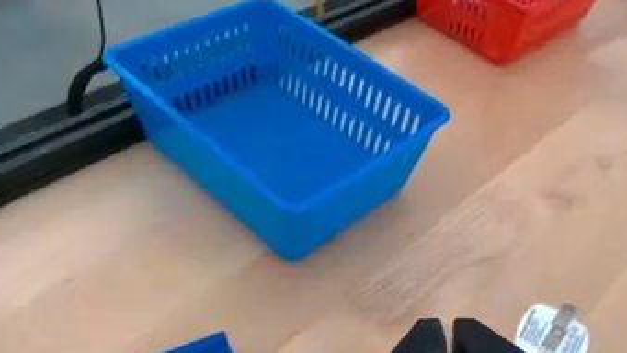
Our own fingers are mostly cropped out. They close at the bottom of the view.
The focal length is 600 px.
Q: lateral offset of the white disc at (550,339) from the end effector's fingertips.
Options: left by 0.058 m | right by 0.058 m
right by 0.058 m
